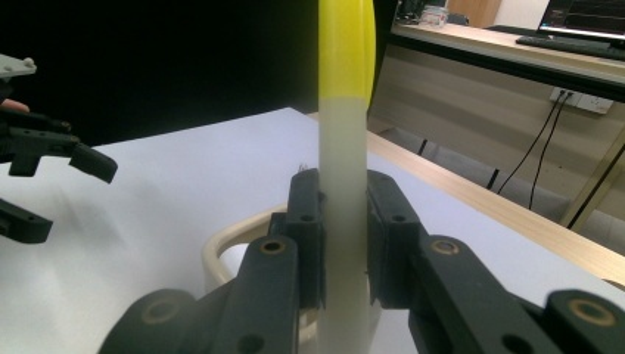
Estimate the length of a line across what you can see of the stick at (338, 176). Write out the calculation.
Actual size: about 1.3 cm
Opposite edges: (319, 176), (367, 177)
Size in pixels = sqrt((367 - 319)^2 + (177 - 176)^2) = 48 px
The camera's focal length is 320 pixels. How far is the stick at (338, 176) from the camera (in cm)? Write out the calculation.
Depth = focal length * actual size / size in pixels = 320 * 1.3 / 48 = 8.7 cm
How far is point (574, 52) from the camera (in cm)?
123.3
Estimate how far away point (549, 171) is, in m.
1.288
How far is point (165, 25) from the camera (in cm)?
67.6
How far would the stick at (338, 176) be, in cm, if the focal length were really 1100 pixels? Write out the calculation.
Depth = focal length * actual size / size in pixels = 1100 * 1.3 / 48 = 29.8 cm
